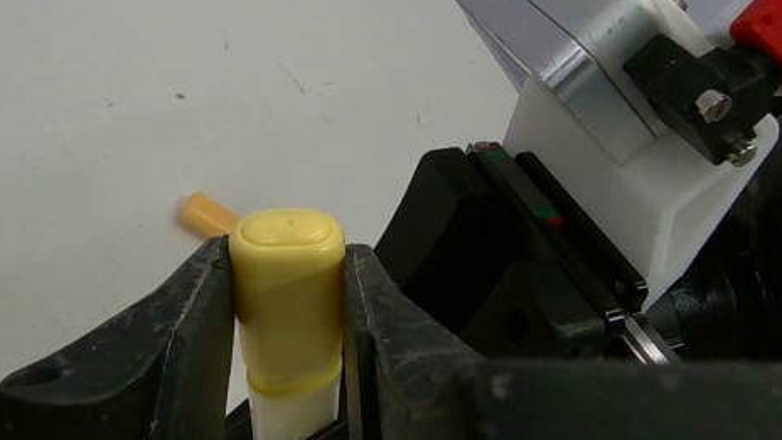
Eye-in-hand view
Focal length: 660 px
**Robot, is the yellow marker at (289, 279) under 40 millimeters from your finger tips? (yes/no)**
yes

